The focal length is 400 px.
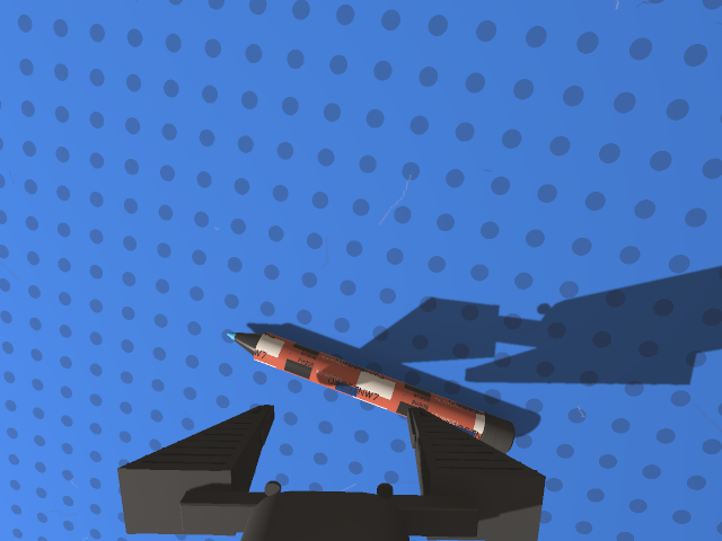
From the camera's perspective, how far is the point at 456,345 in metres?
0.195

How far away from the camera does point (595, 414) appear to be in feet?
0.625

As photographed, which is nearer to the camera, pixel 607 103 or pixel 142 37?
pixel 607 103

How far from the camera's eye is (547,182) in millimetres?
173

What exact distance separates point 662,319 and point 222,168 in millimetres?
216

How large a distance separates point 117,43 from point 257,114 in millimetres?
77

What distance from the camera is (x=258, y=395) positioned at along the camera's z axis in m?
0.219

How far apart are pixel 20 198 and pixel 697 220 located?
0.333 metres

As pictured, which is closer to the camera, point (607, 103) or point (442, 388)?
point (607, 103)

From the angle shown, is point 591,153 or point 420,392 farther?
point 420,392

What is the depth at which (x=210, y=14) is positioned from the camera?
7.14 inches

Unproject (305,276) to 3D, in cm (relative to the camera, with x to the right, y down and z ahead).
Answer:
(-2.8, 0.3, 20.0)

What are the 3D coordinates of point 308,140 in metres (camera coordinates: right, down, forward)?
(-0.025, -0.061, 0.186)

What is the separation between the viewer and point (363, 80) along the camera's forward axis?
17.6 cm

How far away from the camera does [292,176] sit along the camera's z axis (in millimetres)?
191

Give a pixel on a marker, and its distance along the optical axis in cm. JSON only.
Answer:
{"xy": [372, 387], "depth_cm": 19.1}

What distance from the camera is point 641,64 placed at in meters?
0.158

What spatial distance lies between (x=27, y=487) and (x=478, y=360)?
1.001 feet
